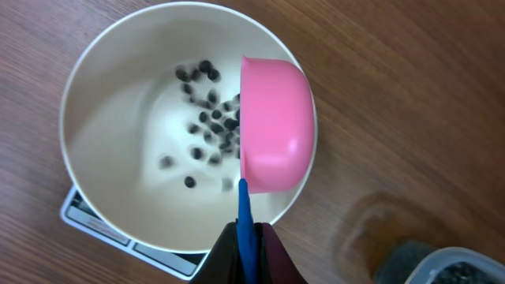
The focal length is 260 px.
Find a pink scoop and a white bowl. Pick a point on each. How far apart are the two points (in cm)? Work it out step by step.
Pink scoop: pixel (276, 95), depth: about 11.0 cm
White bowl: pixel (127, 114), depth: about 21.3 cm
Difference across the image: about 11.4 cm
Depth difference = 21.3 - 11.0 = 10.3 cm
Straight-line distance = sqrt(difference across the image^2 + depth difference^2) = sqrt(11.4^2 + 10.3^2) = 15.4 cm
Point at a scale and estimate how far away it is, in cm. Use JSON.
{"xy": [181, 264], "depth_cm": 26.5}
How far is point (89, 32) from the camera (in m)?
0.252
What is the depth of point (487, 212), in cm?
32.2
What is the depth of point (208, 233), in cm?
19.2
